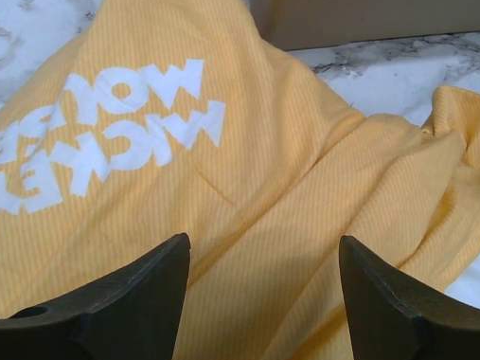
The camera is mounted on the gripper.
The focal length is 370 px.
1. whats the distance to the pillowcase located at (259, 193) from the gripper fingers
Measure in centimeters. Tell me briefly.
Approximately 3.6 centimeters.
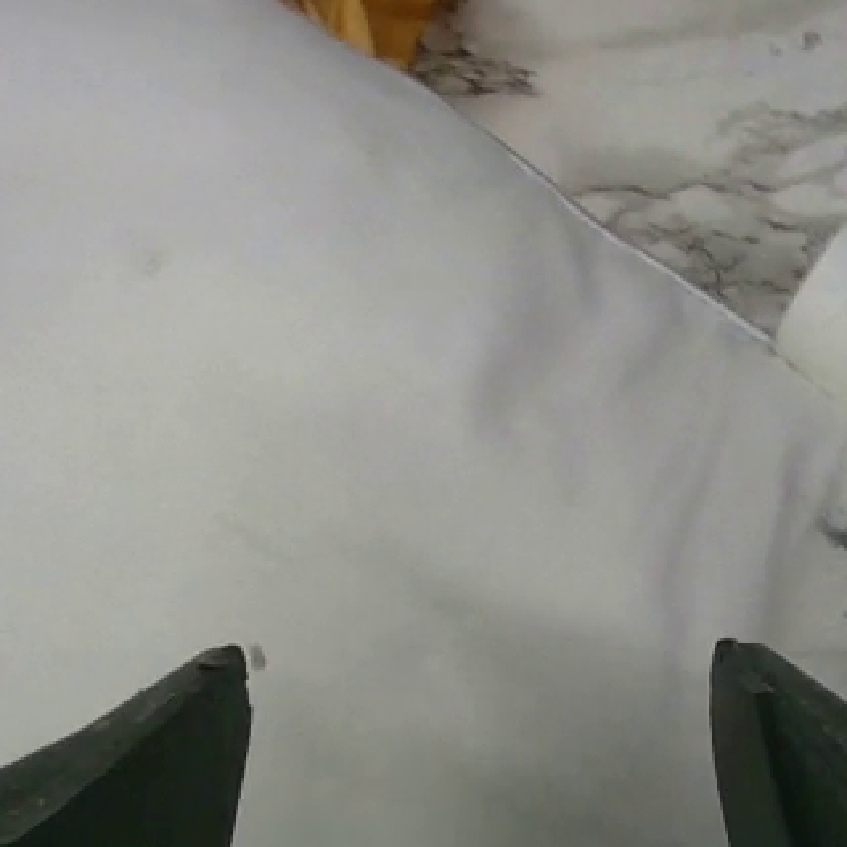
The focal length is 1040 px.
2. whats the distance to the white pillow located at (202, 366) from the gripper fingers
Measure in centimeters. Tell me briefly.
Approximately 9.4 centimeters.
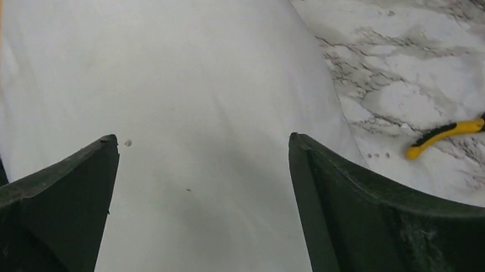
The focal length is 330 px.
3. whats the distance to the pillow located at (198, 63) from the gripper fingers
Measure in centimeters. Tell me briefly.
Approximately 7.8 centimeters.
